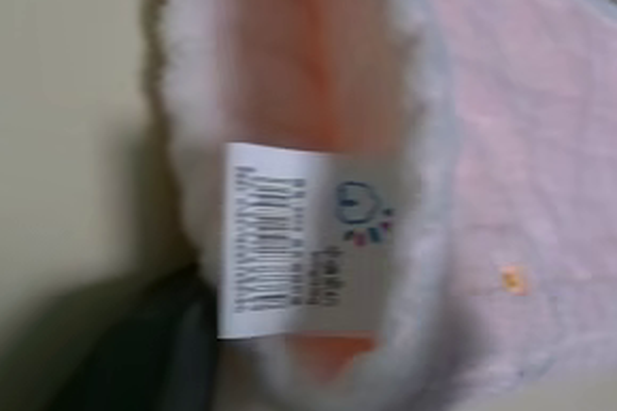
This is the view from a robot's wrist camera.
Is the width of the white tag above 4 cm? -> No.
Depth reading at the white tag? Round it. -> 12 cm.
